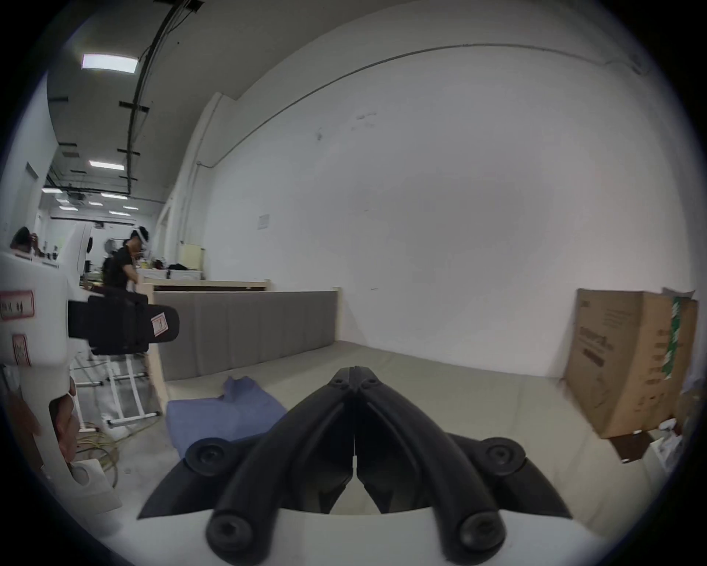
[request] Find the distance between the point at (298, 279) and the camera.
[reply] about 1764 mm
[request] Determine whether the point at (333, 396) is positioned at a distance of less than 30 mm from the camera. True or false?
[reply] false
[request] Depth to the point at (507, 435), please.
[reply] about 412 mm
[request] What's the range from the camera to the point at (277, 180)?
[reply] about 2018 mm
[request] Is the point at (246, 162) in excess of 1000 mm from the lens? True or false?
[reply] true
